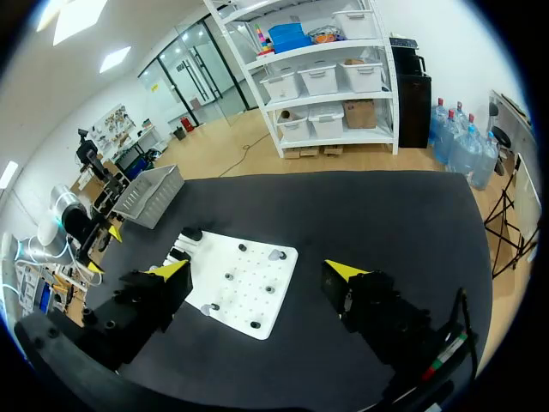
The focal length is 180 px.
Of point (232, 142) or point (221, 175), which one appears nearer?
point (221, 175)

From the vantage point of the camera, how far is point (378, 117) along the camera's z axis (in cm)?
135.2

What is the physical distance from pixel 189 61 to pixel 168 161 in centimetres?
222.6

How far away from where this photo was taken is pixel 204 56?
8.069ft

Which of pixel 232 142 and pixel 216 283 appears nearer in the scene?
pixel 216 283

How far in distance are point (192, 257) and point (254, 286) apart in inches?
6.46

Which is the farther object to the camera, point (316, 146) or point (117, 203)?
point (316, 146)

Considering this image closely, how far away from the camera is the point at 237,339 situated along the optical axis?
217 millimetres

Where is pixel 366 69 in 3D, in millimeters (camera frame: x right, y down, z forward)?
(690, -876, 823)

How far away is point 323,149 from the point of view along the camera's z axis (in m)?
1.662

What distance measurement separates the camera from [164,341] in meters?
0.239

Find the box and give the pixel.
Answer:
[150, 193]

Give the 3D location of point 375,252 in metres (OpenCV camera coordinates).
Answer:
(0.171, 0.080, 0.230)

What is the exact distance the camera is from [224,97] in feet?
10.354

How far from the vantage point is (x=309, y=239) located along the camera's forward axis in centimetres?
29.4

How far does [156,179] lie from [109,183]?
1823mm

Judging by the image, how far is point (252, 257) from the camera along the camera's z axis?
1.010 feet

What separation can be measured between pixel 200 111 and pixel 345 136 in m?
3.551
